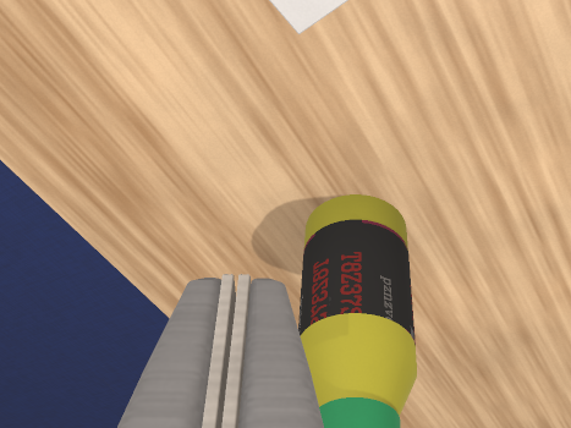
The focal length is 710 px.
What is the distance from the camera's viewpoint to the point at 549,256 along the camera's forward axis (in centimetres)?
31.0

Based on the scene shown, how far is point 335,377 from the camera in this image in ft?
0.778

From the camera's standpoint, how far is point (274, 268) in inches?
12.92

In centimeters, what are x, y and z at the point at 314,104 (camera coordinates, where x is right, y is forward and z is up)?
(1.1, 26.4, 4.1)

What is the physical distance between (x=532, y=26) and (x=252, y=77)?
9.8 centimetres

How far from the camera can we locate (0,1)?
0.244 meters

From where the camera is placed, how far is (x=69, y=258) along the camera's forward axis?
1.342m

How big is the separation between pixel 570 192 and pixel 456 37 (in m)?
0.088

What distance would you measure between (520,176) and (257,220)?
0.110m

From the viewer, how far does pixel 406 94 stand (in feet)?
0.847

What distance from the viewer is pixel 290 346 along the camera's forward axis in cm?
8.3

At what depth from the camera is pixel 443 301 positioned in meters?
0.336

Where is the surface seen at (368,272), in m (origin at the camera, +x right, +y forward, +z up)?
(0.031, 0.262, -0.022)
